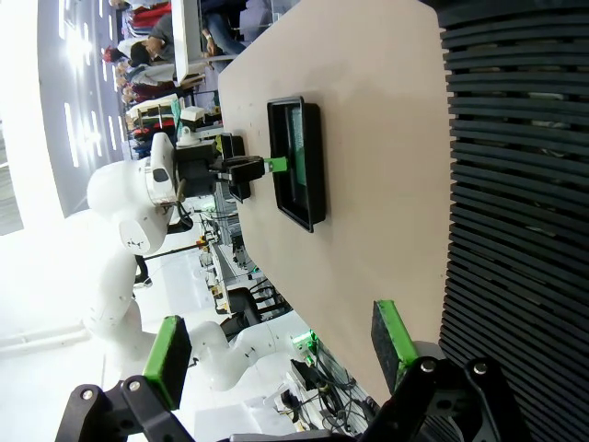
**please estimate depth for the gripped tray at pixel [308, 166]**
45.0 cm

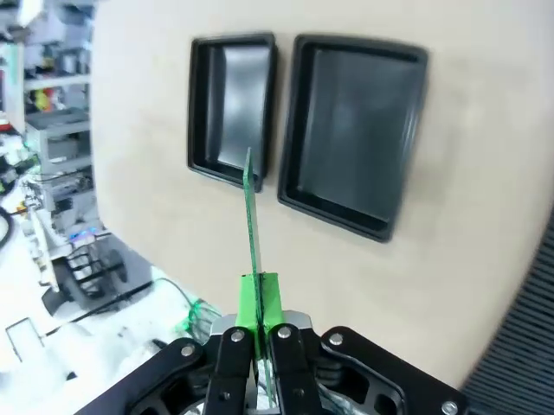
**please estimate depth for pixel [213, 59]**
38.6 cm

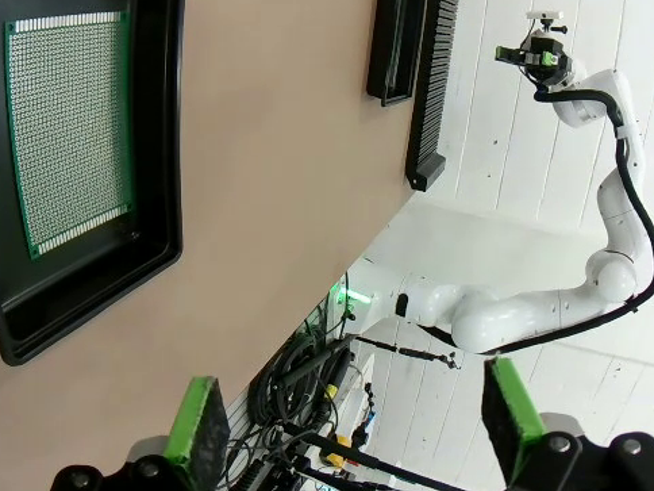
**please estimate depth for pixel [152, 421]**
35.4 cm

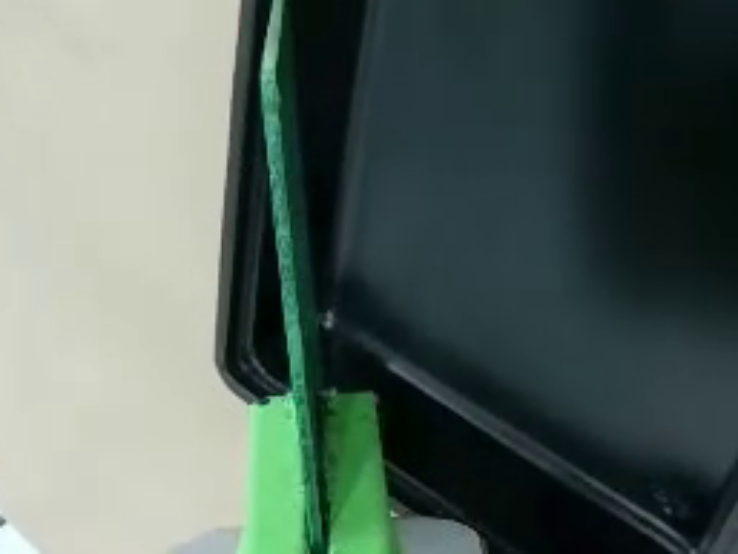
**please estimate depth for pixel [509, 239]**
22.1 cm

